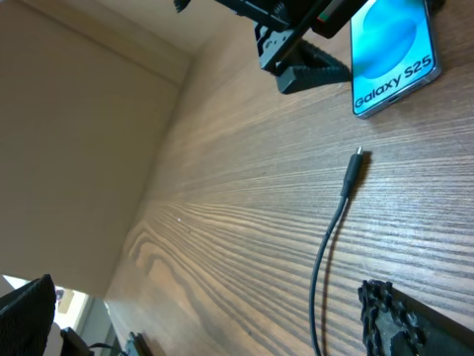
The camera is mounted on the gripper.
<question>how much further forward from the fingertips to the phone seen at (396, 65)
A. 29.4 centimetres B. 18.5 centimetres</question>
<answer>B</answer>
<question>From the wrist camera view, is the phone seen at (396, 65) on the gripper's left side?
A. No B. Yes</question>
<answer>A</answer>
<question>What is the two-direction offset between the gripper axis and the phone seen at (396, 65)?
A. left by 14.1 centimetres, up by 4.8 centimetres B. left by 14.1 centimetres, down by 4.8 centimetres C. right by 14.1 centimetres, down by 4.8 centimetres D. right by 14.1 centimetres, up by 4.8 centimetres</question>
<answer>D</answer>
